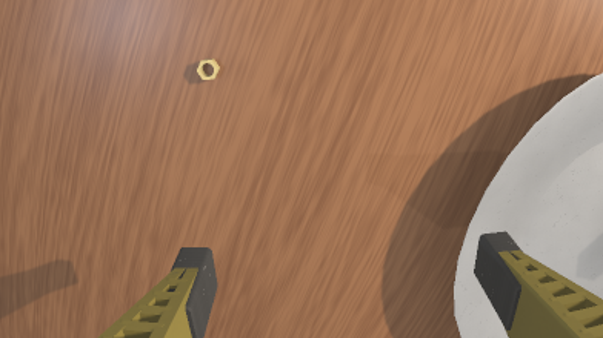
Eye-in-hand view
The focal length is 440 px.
Question: Is my end effector aligned on the nut @ (216, 69) inside 30mm? True or false?
Answer: False

Question: Need the vertical delta between the gripper's pointing axis and pixel (268, 272) in end-effector coordinates. Give it in mm.
Answer: down by 82

Question: If the end effector travels 200mm straight along where it's pointed, does it stop short of the nut @ (216, 69)? True or false?
Answer: False

